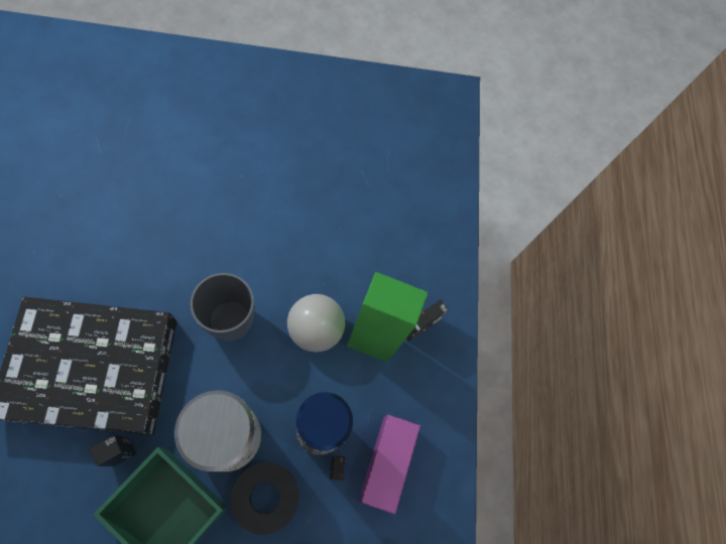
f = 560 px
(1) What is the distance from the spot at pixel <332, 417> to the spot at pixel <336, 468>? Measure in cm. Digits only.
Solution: 9.0
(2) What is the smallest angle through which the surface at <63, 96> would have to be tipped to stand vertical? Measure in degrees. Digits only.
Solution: 90
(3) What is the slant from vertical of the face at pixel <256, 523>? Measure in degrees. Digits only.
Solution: 90
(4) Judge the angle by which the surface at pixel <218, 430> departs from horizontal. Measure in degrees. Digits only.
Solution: 0
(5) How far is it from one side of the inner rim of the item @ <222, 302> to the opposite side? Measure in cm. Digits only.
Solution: 6.2
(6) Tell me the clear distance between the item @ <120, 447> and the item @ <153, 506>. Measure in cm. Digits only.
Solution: 2.1
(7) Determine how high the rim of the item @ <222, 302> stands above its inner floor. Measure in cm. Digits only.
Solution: 7.6
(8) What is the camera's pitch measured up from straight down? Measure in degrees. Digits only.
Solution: 21
